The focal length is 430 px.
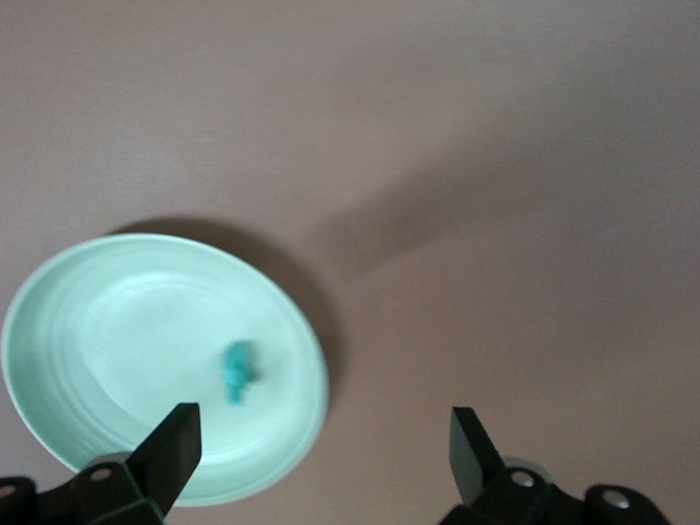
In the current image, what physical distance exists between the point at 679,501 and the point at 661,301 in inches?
7.43

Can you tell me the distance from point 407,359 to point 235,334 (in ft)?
0.385

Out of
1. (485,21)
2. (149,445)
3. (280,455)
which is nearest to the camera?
(149,445)

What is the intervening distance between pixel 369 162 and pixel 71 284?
0.640 feet

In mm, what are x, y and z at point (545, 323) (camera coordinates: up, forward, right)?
(-38, 289, 131)

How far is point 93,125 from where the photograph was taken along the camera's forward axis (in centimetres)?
23.8

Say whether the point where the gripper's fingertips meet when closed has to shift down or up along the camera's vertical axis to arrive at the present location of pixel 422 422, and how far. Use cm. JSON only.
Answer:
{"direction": "down", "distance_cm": 5.3}

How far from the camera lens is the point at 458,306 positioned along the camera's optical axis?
0.928 feet

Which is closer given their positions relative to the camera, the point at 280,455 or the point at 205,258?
the point at 205,258

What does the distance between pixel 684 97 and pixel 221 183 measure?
0.900ft

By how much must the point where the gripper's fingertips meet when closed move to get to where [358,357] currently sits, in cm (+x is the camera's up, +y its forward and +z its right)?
(0.0, 12.9, 1.4)

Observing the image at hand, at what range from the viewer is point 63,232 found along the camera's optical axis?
258mm

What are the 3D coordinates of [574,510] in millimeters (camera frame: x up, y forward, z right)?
(-58, 100, 53)

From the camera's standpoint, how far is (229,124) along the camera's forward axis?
240mm

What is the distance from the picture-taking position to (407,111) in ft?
0.791

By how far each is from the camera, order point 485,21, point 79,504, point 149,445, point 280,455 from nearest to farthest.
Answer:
point 79,504 < point 149,445 < point 485,21 < point 280,455

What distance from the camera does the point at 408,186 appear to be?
25.5 cm

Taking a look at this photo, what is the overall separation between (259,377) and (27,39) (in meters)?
0.232

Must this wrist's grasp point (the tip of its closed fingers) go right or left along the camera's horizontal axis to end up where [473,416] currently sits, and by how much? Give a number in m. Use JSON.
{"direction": "right", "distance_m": 0.050}

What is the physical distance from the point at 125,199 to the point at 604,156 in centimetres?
28.9

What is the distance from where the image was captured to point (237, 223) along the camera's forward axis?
0.851 ft

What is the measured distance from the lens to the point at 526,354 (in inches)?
11.69

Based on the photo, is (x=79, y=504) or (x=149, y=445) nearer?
(x=79, y=504)

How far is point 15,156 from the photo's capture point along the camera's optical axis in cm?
24.2

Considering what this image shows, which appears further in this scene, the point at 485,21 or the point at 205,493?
the point at 205,493

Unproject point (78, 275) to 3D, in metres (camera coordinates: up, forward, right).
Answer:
(-0.005, 0.253, -0.165)

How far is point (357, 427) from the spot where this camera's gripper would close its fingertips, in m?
0.159
